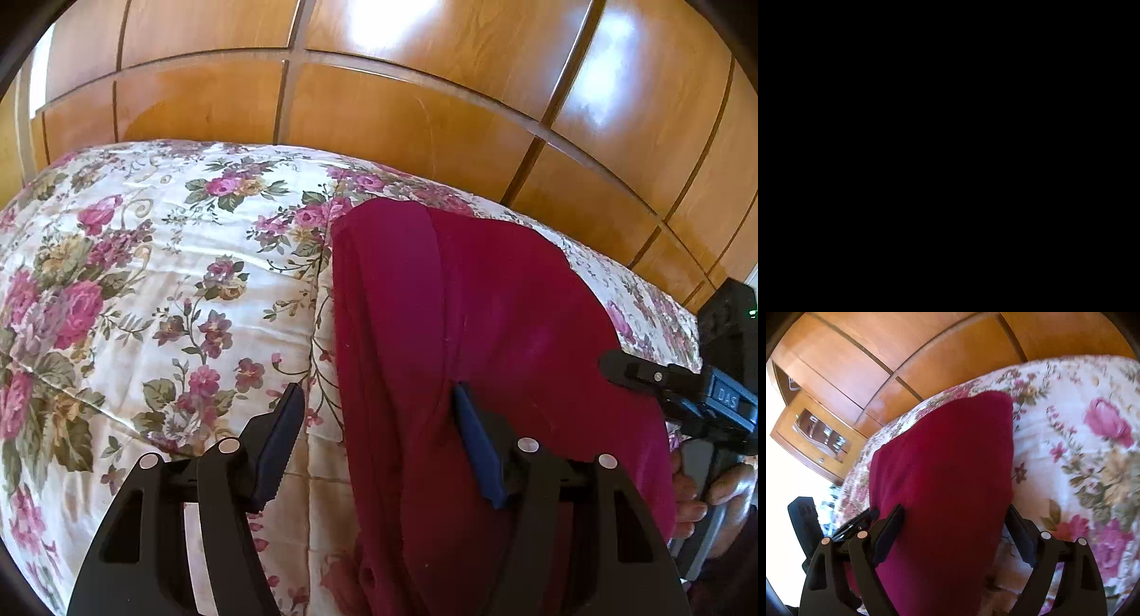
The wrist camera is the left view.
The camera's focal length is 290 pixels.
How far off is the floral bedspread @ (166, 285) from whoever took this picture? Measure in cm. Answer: 15.6 centimeters
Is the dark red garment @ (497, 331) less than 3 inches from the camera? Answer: no
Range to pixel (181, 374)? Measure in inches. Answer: 4.9 inches
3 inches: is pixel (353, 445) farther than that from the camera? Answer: yes
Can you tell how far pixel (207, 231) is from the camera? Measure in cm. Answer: 19.3 centimeters
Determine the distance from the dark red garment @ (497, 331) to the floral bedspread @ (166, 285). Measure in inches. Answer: 8.3 inches
